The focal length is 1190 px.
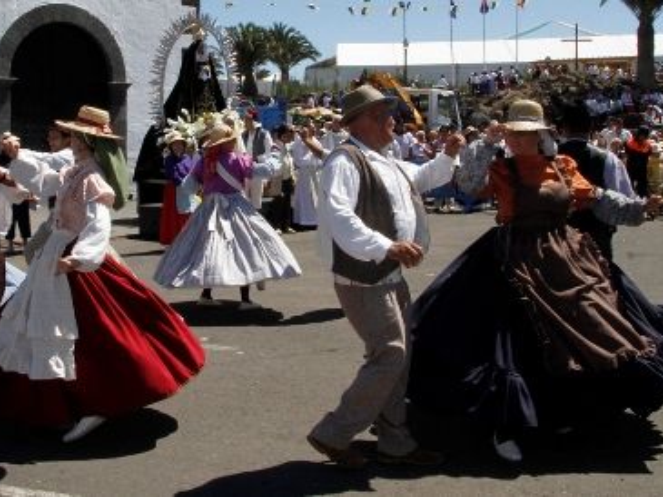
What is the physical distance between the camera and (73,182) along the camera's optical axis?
6500 millimetres

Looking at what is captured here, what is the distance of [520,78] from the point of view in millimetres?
41073

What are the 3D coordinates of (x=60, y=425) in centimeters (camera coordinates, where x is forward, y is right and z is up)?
(630, -145, -95)

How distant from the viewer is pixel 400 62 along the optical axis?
48.8 metres

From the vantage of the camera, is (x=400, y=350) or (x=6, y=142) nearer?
(x=400, y=350)

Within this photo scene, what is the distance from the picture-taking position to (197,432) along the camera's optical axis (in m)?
6.62

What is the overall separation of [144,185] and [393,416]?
501 inches

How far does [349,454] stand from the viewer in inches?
227

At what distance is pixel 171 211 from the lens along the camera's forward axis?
12385 millimetres

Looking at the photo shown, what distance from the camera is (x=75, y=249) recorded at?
20.3ft

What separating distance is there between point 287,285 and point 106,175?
601 cm

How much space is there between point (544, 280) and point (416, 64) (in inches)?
1686

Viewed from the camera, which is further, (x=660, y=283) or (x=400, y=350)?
(x=660, y=283)

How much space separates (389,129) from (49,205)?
3.15 meters

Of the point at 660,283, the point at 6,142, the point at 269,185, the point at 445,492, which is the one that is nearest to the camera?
the point at 445,492

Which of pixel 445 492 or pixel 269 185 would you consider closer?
pixel 445 492

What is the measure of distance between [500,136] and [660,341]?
135cm

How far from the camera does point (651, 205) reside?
21.8ft

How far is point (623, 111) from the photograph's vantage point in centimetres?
3521

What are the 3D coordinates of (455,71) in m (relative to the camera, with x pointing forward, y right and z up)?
(45.95, 4.76, 6.83)

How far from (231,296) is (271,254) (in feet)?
4.68

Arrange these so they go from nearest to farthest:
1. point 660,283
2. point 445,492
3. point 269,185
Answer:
point 445,492, point 660,283, point 269,185

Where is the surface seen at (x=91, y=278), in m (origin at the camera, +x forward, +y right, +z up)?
(6.43, -1.31, -0.16)
